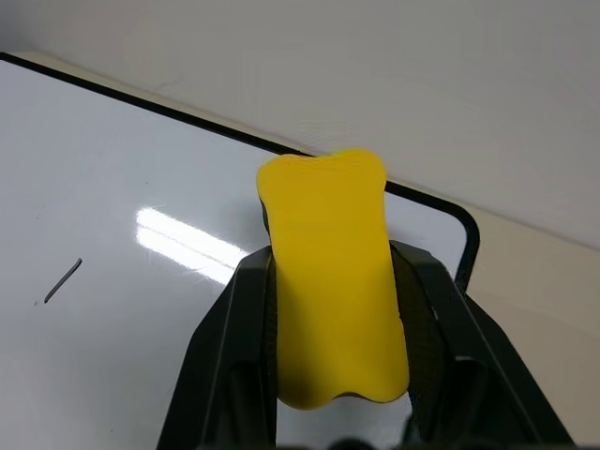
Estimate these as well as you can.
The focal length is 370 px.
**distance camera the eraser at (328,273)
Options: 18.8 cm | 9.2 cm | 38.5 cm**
9.2 cm

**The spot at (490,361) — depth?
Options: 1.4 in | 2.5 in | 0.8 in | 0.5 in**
2.5 in

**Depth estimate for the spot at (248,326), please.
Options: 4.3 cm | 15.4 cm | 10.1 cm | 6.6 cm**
6.6 cm

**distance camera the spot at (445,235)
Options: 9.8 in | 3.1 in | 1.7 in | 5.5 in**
5.5 in

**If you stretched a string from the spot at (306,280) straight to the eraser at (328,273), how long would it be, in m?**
0.006 m

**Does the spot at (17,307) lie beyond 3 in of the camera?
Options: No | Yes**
Yes

